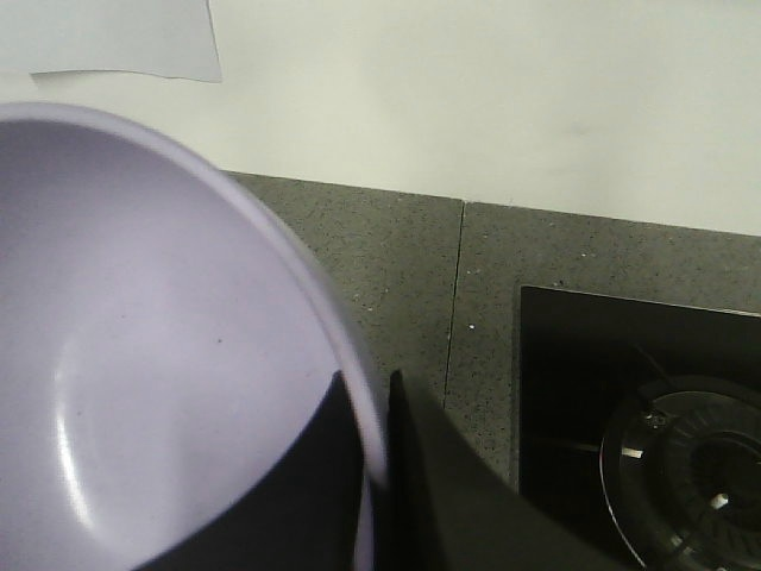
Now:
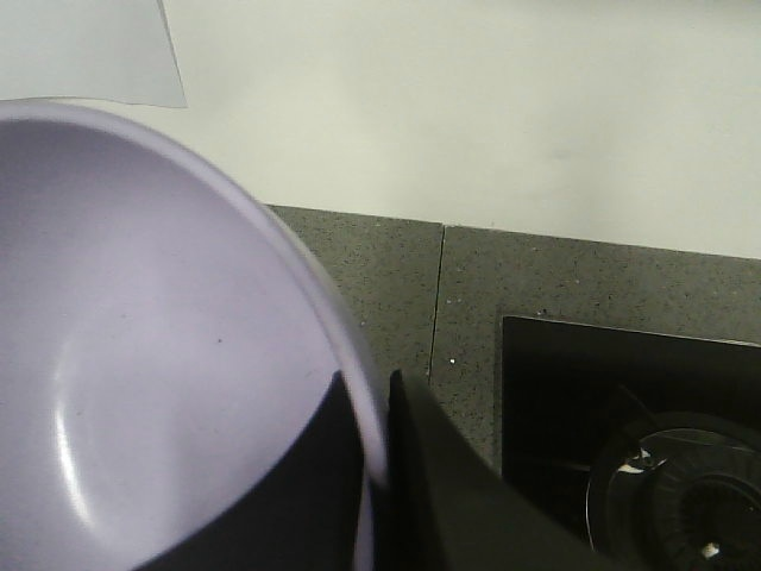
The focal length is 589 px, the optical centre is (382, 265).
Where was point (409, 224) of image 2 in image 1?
[430, 199]
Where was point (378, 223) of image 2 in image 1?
[400, 198]
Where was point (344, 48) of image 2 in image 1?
[375, 23]
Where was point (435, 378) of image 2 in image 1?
[456, 342]
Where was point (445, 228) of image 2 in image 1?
[465, 204]
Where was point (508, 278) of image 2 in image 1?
[526, 252]
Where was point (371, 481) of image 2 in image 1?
on the gripper
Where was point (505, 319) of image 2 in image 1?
[523, 288]
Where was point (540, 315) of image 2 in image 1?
[557, 286]
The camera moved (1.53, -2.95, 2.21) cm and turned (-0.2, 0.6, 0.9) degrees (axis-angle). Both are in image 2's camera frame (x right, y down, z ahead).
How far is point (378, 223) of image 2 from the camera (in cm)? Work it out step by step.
Match in image 1: (400, 198)
Lens distortion: small
Corrected for the turn = (400, 198) rotated by (0.2, -0.6, -0.9) degrees = (393, 196)
Disparity in y = 196 - 223 = -27 px
Pixels from centre = 196 - 265 = -69 px
Depth = (focal length × move down - pixels from centre × move ahead) / disparity = (589 × (-2.95) - (-69) × 2.21) / (-27) = (-1737.55 - (-152.49)) / (-27) = -1585.06 / (-27) = 58.7 cm
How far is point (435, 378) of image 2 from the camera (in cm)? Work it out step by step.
Match in image 1: (456, 342)
Lens distortion: small
Corrected for the turn = (456, 342) rotated by (0.2, -0.6, -0.9) degrees = (451, 339)
Disparity in y = 339 - 378 = -39 px
Pixels from centre = 339 - 265 = 74 px
Depth = (focal length × move down - pixels from centre × move ahead) / disparity = (589 × (-2.95) - 74 × 2.21) / (-39) = (-1737.55 - 163.54) / (-39) = -1901.09 / (-39) = 48.7 cm
